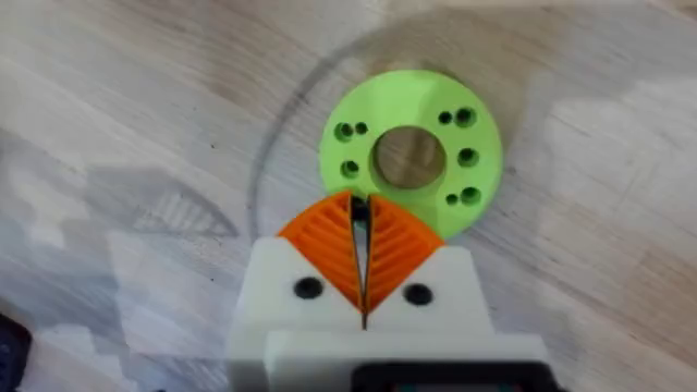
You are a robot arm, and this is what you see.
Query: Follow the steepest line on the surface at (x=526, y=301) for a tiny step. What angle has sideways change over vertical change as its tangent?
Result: 90°.
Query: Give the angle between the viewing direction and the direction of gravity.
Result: 20°.
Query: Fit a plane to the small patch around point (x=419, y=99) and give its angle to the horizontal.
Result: 2°.
